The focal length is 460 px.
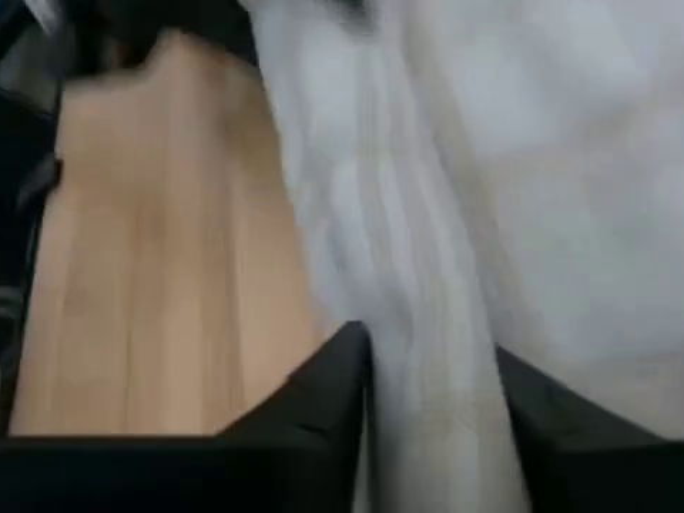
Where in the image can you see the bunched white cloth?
(426,385)

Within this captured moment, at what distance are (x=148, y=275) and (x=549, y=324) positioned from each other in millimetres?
193

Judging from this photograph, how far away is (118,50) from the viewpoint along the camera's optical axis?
20.4cm

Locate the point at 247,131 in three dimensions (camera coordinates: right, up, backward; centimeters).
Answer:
(-4.4, 5.8, -21.8)

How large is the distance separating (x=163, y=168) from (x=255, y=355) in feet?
0.445

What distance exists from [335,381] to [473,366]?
0.084ft

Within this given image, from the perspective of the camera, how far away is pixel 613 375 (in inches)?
3.99

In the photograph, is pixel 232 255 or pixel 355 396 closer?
pixel 355 396

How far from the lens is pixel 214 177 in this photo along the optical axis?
0.224 meters

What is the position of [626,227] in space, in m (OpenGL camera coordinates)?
(0.069, 0.007, -0.109)

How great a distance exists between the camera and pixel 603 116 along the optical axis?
0.396 feet

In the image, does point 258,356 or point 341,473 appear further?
point 258,356

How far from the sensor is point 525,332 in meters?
0.115

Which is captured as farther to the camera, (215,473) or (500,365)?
(500,365)

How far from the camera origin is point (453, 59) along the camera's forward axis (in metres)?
0.156

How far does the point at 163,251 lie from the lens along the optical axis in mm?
234

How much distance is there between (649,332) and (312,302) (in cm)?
10.1

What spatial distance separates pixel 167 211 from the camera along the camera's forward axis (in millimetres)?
241
